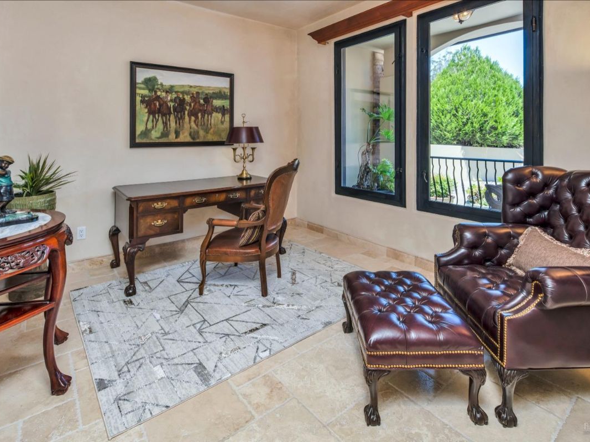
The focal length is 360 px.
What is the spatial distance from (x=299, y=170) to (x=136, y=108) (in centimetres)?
231

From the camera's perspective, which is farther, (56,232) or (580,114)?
(580,114)

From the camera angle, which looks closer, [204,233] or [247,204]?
[247,204]

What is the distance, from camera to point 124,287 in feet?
10.1

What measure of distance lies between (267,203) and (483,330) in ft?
5.51

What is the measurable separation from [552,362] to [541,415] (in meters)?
0.29

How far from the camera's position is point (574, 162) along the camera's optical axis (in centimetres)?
259

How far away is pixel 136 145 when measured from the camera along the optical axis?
363cm

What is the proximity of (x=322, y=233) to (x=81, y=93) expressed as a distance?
10.2ft

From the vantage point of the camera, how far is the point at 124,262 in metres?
3.67

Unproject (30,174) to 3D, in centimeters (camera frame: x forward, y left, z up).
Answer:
(275, 206, 36)

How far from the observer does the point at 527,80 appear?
2762 mm

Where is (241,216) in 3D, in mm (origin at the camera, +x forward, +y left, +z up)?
(3570, 538, 46)

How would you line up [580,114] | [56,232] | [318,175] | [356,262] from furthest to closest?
1. [318,175]
2. [356,262]
3. [580,114]
4. [56,232]

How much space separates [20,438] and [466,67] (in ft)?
12.8

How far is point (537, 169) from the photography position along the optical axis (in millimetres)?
2423

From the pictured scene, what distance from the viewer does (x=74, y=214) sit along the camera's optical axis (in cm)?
339

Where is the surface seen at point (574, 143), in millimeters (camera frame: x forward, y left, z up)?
(2575, -1974, 545)

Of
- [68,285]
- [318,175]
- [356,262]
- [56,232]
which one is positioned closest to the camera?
[56,232]

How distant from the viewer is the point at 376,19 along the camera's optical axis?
12.1 ft

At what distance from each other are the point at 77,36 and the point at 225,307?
110 inches

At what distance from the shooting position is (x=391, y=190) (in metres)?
3.98

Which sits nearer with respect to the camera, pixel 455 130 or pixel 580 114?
pixel 580 114
